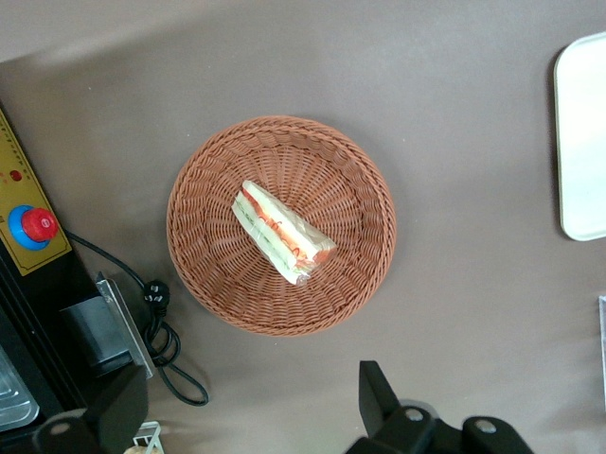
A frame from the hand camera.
Check whether the round reddish-brown basket measures more than 40 cm from side to side.
no
